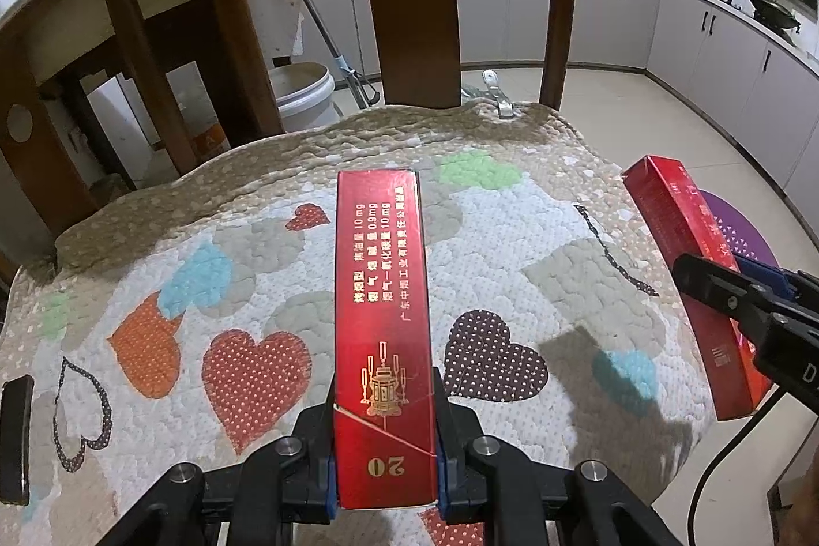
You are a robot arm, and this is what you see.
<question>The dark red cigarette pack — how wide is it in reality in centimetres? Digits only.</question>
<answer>2.3</answer>
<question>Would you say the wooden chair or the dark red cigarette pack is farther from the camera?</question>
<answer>wooden chair</answer>
